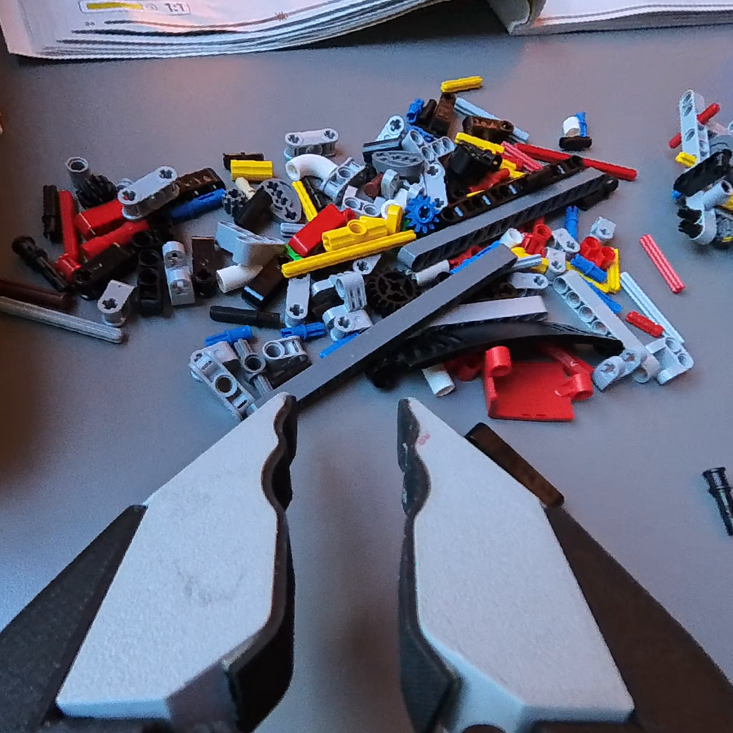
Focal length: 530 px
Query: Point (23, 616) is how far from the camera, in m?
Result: roughly 0.067 metres
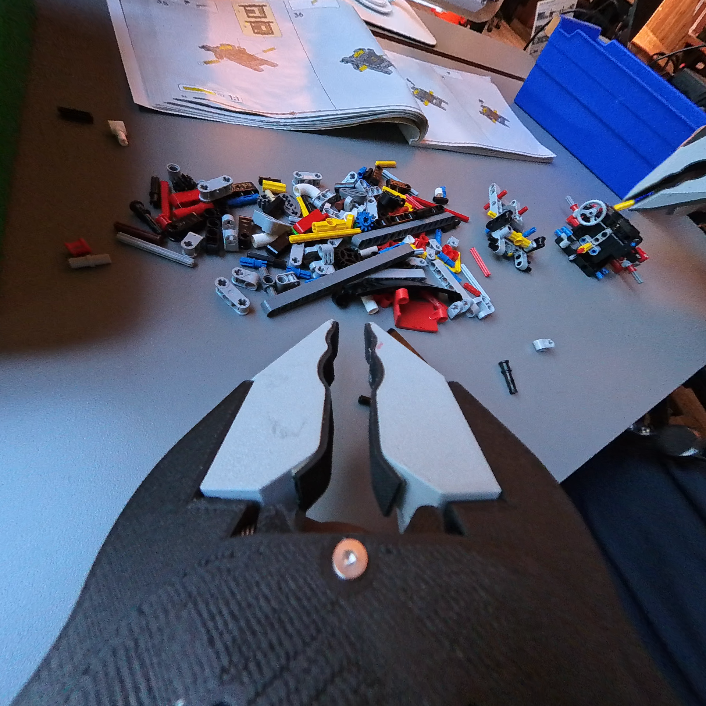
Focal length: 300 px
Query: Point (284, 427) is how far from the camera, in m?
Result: roughly 0.079 metres
